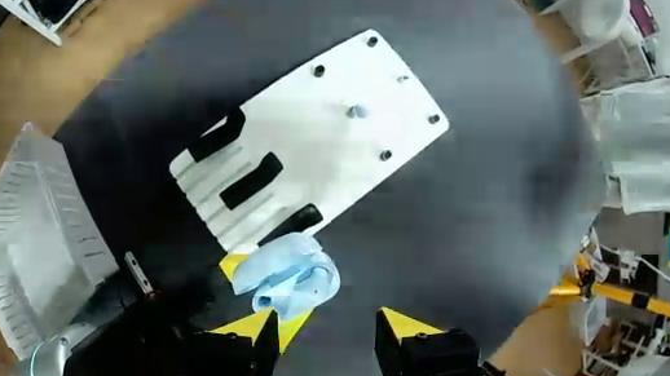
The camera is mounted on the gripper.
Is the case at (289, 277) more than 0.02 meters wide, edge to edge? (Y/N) Y.
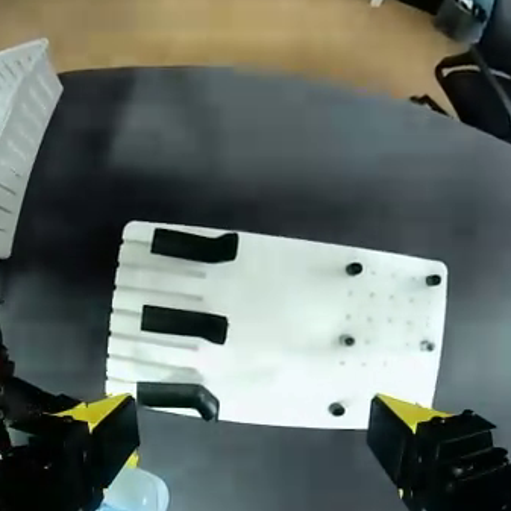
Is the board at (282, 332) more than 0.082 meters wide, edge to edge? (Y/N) Y.
